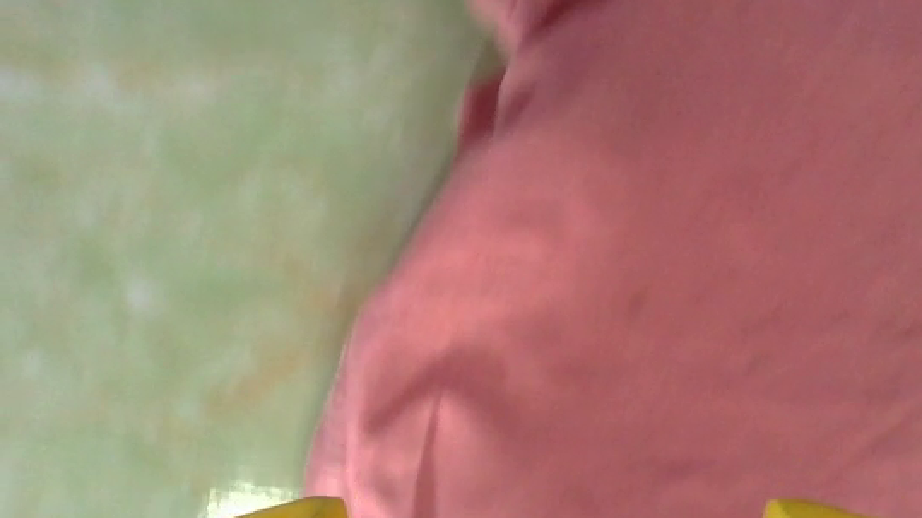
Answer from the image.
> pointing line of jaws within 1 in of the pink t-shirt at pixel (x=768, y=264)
no
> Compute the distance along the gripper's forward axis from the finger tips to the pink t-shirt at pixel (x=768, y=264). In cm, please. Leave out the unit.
13
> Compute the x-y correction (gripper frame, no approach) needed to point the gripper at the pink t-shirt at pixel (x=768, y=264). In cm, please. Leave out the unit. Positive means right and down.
7, 3
